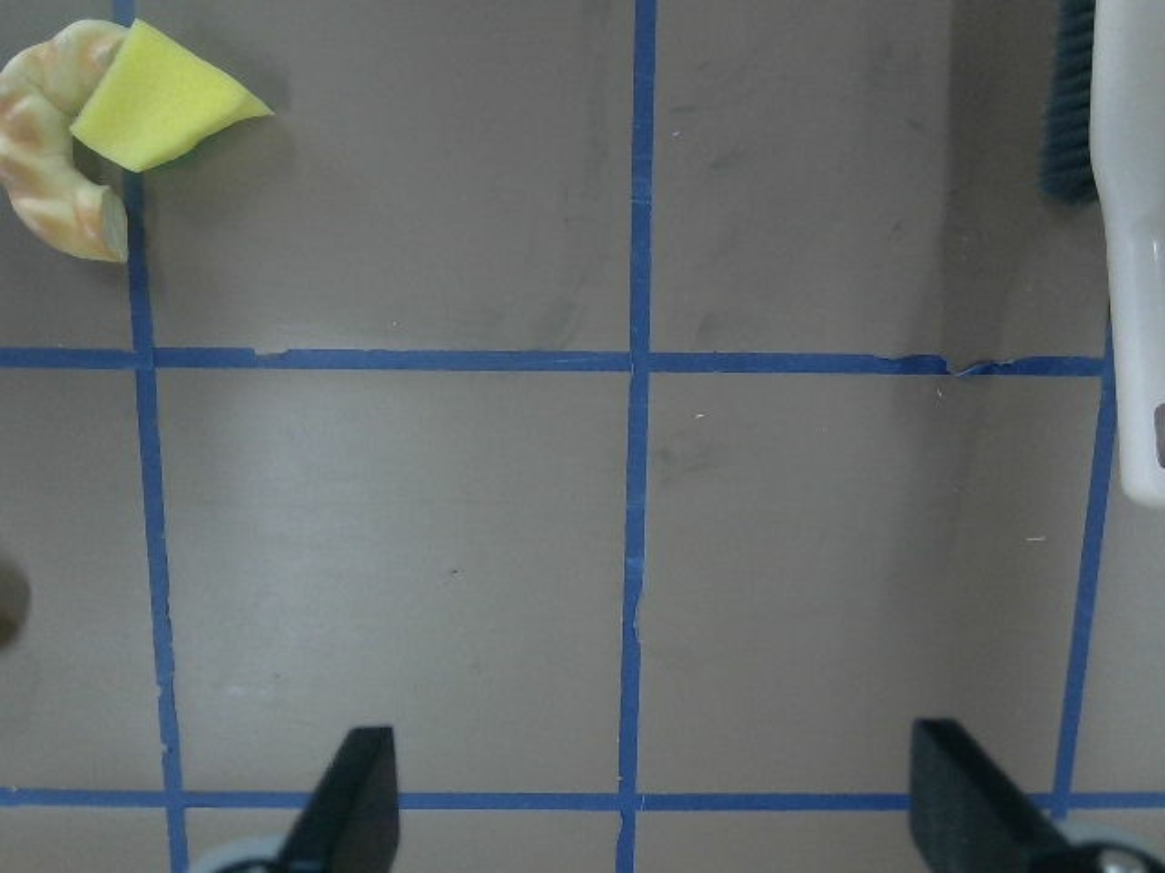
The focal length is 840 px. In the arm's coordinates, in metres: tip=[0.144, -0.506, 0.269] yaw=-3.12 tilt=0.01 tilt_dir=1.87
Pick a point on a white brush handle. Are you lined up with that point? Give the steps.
White brush handle: pixel (1125, 135)
Spot straight below the gripper: (610, 495)
Gap right in the image ≈ 0.216 m
Gap up in the image ≈ 0.160 m
Image right, in the arm's axes = (cos(yaw), sin(yaw)) = (cos(-3.12), sin(-3.12)) = (-1.000, -0.022)
Image up, in the arm's axes = (-sin(yaw), cos(yaw)) = (0.022, -1.000)
Move = gap right × image right + gap up × image up = 0.216 × (-1.000, -0.022) + 0.160 × (0.022, -1.000) = (-0.212, -0.165) m
New position = tip + move = (0.144, -0.506) + (-0.212, -0.165) = (-0.068, -0.671) m
Length of the move = √((-0.212)² + (-0.165)²) = 0.269 m
Lined up (within 0.02 m)? 0.269 ≥ 0.02, so no
